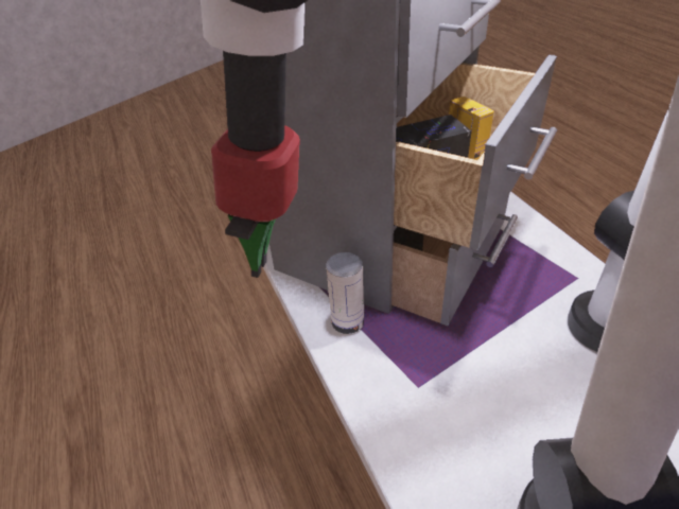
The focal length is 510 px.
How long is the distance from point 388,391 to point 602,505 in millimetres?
321

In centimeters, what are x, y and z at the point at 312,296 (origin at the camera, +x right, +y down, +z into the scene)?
(-4.7, 7.2, 87.6)

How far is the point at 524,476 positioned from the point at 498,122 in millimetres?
553

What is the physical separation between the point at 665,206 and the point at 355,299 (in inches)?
19.09

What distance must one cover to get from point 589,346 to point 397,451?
33.6cm

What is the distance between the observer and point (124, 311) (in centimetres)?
201.7

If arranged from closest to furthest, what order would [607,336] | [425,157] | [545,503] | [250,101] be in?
[250,101] → [607,336] → [545,503] → [425,157]

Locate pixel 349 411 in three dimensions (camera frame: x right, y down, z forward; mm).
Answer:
(14, 219, 705)

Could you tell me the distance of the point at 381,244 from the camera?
29.43 inches

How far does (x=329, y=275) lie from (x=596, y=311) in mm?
399

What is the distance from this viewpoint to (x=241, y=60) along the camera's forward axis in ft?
1.07

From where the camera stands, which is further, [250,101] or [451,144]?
[451,144]

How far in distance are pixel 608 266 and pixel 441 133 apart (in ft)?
1.01

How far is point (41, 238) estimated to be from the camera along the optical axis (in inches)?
94.72

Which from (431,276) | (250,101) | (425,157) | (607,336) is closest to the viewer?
(250,101)

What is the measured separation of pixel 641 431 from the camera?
1.315ft

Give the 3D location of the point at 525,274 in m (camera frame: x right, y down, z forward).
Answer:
(0.327, 0.034, 0.891)

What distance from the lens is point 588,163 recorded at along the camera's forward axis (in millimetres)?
2651

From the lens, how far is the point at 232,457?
5.031 ft

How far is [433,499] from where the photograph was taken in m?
0.61

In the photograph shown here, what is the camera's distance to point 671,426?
15.66 inches

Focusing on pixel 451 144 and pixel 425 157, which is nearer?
pixel 425 157
